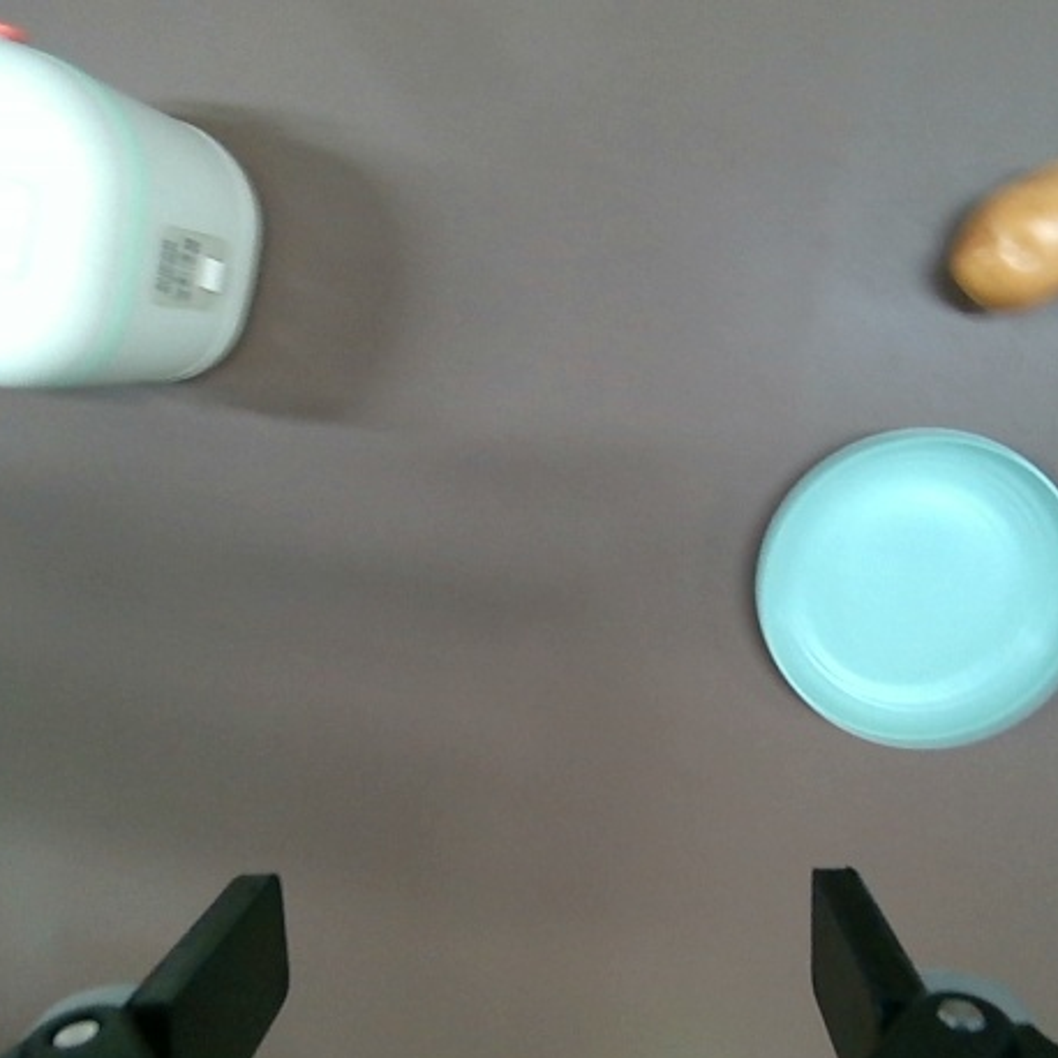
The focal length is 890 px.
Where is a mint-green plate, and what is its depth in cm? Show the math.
Location: (929, 567)
Edges: (926, 430), (926, 747)
Apparent span = 747 - 430 = 317 px
Physical span ≈ 20.3 cm
Depth = focal length · physical span / apparent span = 890 · 20.3 / 317 = 57.0 cm
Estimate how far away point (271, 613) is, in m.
0.632
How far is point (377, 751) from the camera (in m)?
0.643
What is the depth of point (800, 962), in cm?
63.4
